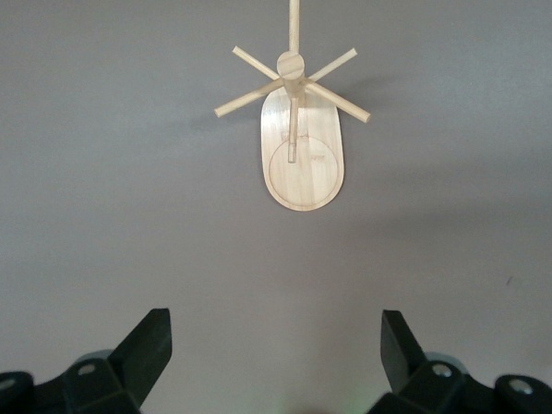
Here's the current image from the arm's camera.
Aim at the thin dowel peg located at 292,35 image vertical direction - Up
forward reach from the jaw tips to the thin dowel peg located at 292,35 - 8.1in
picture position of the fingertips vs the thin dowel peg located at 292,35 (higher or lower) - Lower
